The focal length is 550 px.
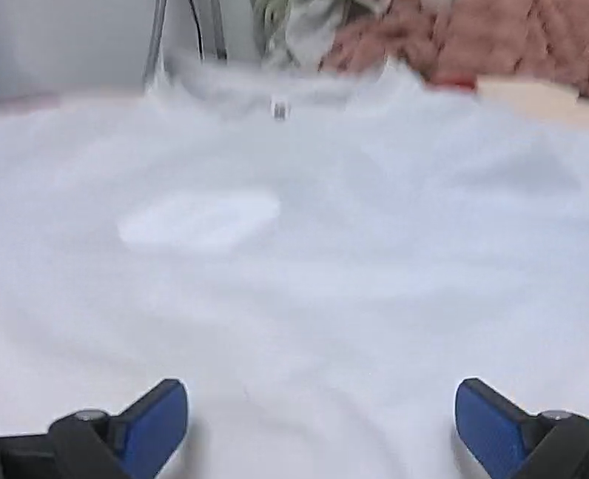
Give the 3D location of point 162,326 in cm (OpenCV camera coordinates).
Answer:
(-6.0, 3.9, 24.0)

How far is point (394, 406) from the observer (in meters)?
0.196

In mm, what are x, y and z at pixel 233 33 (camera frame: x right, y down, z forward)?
(-175, -578, 1458)

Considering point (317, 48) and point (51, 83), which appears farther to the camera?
point (51, 83)

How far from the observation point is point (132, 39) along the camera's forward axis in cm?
158.7

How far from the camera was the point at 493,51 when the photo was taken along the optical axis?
2.858 ft

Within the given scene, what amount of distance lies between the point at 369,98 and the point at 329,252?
8.11 inches

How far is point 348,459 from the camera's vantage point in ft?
0.571

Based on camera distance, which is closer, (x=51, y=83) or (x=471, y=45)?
(x=471, y=45)

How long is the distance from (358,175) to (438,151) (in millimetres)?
60

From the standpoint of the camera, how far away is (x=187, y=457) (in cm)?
17.5

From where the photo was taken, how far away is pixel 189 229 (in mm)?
316

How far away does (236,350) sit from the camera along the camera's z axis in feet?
0.735

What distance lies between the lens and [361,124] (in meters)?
0.421

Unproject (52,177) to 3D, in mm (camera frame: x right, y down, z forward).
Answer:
(-188, -49, 394)

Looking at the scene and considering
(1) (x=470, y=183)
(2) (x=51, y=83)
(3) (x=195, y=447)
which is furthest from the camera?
(2) (x=51, y=83)

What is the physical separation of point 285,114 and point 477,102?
0.158 metres

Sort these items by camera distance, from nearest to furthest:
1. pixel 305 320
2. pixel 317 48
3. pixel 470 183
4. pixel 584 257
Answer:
pixel 305 320, pixel 584 257, pixel 470 183, pixel 317 48

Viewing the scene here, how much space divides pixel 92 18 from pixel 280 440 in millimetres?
1715

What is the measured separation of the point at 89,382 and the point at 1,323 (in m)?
0.075

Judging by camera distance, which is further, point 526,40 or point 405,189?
point 526,40

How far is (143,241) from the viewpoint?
12.19 inches

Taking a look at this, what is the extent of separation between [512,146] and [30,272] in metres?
0.308
